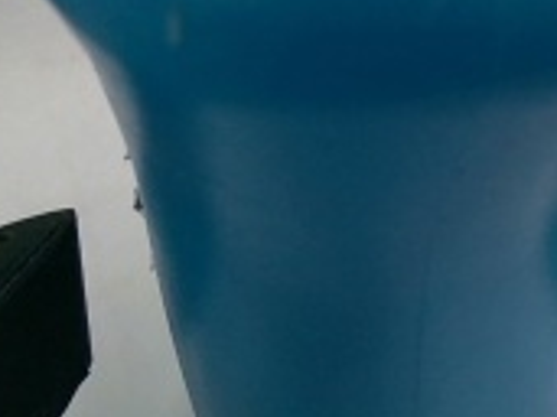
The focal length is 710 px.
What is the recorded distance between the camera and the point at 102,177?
0.793 feet

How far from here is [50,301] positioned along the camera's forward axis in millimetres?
89

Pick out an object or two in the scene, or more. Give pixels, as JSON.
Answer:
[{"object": "bottle", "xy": [372, 216]}]

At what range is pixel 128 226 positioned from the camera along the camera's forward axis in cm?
22.4

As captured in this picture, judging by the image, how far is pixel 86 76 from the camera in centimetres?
28.4

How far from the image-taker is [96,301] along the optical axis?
0.205 meters

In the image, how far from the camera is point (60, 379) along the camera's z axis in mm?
92

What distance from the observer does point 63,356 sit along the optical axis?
93mm

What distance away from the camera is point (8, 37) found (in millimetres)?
312
